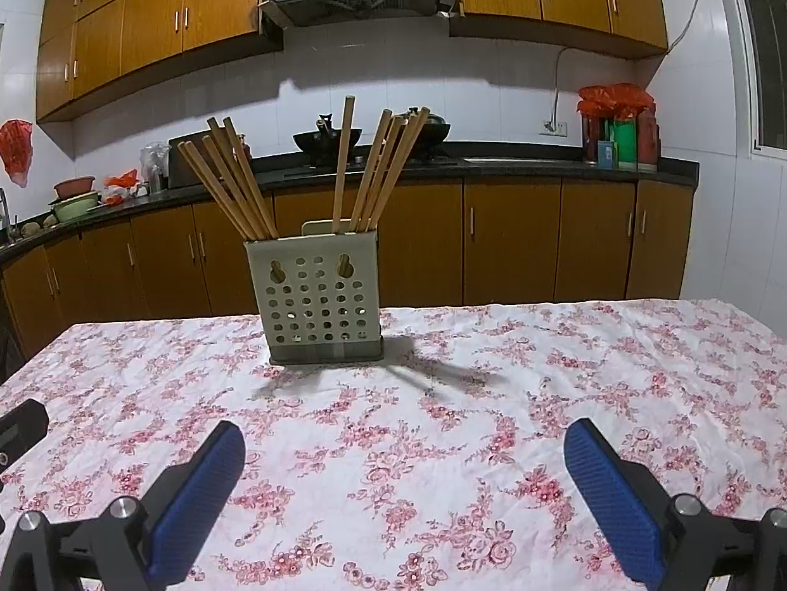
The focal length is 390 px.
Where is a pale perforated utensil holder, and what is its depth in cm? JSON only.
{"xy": [321, 314], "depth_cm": 40.5}
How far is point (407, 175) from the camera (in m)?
1.450
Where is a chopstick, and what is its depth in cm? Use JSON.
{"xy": [420, 116], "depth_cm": 29.1}
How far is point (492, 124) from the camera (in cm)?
187.5
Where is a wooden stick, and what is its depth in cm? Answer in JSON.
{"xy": [357, 214], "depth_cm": 35.3}
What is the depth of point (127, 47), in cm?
126.5
